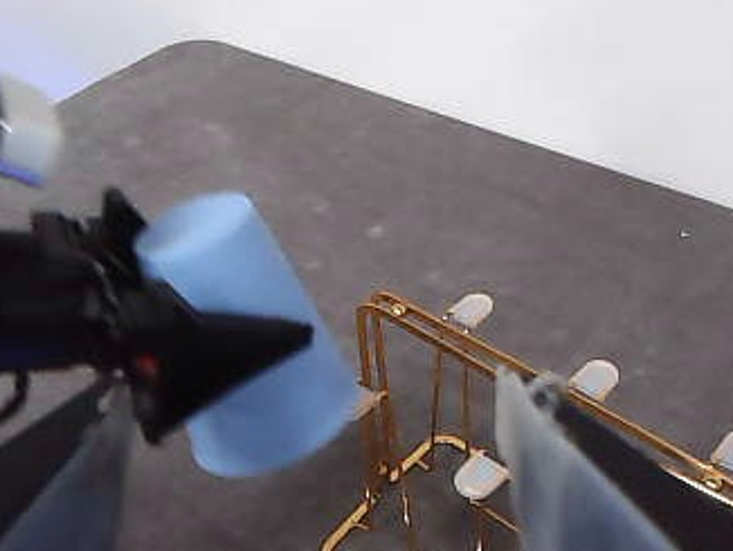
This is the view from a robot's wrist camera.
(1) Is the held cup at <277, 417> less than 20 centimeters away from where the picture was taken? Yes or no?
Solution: No
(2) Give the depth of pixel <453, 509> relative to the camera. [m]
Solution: 0.657 meters or so.
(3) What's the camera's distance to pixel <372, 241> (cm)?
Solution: It's 87.0 centimeters away.
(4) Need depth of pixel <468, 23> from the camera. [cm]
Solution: Approximately 94.5 centimeters.
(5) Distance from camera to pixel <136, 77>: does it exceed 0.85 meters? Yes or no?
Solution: Yes
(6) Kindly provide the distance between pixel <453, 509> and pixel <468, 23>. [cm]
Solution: Somewhere around 48.3 centimeters.
